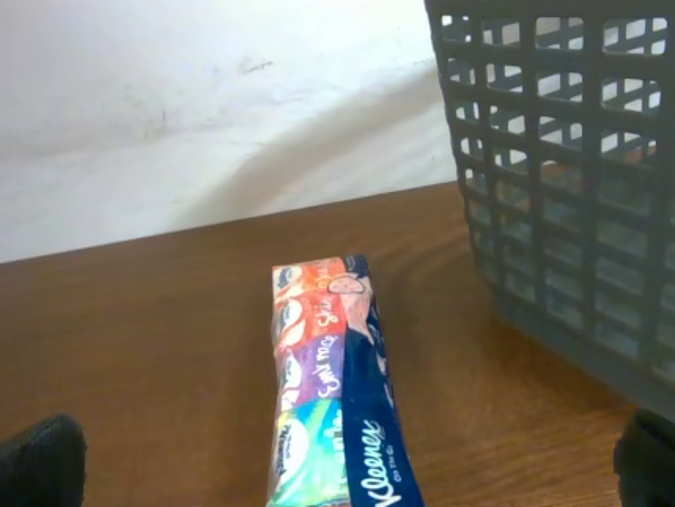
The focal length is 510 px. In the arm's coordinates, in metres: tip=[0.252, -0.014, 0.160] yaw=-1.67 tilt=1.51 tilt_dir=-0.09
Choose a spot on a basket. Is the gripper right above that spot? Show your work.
Basket: pixel (656, 166)
Going straight down, the gripper lands: below the image
Offset right in the image ≈ 0.117 m
Offset up in the image ≈ 0.135 m
Image right, in the arm's axes = (cos(yaw), sin(yaw)) = (cos(-1.67), sin(-1.67)) = (-0.099, -0.995)
Image up, in the arm's axes = (-sin(yaw), cos(yaw)) = (0.995, -0.099)
Move = offset right · image right + offset up · image up = 0.117 · (-0.099, -0.995) + 0.135 · (0.995, -0.099) = (0.123, -0.130) m
Target = tip + move = (0.252, -0.014) + (0.123, -0.130) = (0.375, -0.144) m
Length of the move = √(0.123² + (-0.130)²) = 0.179 m
Lined up (within 0.02 m)? 0.179 ≥ 0.02, so no
